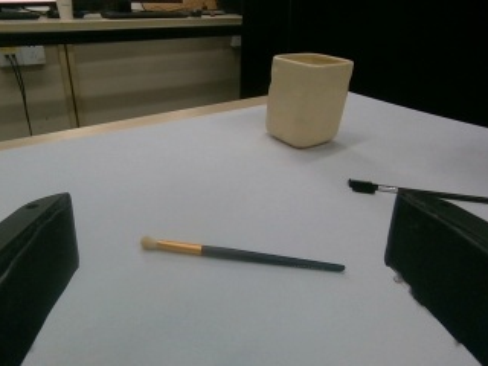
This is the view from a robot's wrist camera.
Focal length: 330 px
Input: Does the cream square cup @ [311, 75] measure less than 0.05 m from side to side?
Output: Nope.
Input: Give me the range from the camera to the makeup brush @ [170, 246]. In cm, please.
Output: 26.3 cm or so.
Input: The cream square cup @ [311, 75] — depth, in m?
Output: Looks like 0.395 m.
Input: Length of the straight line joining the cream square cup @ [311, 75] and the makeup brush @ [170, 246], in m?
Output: 0.273 m or so.
